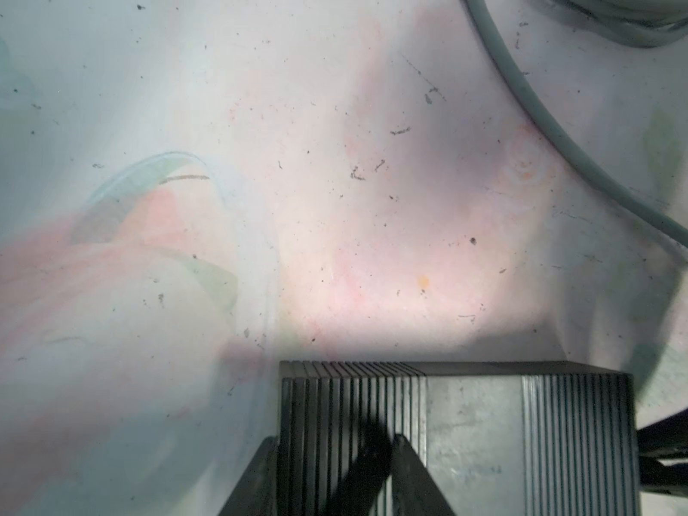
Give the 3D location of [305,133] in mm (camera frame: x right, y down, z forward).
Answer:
(-18, -51, 131)

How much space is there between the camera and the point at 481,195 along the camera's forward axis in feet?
0.483

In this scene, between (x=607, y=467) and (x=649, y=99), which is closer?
(x=607, y=467)

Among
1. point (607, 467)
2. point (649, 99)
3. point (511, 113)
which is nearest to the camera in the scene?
point (607, 467)

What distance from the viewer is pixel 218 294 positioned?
0.113 meters

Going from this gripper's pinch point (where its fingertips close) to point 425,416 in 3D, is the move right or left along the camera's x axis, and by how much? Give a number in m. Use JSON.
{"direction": "right", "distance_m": 0.030}

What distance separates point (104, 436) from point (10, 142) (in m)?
0.107

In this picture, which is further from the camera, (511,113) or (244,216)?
(511,113)

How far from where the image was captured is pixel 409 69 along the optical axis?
147 mm

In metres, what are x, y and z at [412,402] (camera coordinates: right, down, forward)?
(0.021, 0.043, 0.090)

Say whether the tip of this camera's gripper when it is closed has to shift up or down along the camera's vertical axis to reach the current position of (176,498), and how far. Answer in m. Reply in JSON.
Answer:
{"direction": "down", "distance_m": 0.026}

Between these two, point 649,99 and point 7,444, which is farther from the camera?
point 649,99

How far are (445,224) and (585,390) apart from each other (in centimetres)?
8.0

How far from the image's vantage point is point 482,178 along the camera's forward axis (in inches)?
5.85

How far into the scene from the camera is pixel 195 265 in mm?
113

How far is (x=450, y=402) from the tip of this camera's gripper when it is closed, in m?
0.041

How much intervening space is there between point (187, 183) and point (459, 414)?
129 millimetres

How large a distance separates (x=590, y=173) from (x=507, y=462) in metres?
0.147

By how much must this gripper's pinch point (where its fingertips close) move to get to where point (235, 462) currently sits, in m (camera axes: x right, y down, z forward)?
(-0.038, 0.016, 0.015)

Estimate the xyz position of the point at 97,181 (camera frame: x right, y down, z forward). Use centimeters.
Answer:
(-9.5, -2.7, 11.0)

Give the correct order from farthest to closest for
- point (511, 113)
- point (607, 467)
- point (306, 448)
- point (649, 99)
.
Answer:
point (649, 99) > point (511, 113) > point (607, 467) > point (306, 448)

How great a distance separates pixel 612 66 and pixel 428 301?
0.172 m

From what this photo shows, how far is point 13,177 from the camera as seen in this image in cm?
10.3

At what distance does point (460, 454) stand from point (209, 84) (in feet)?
0.531

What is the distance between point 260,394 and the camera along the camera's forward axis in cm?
11.1

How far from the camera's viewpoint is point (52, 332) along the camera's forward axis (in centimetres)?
9.9

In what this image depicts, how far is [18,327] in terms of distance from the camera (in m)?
0.097
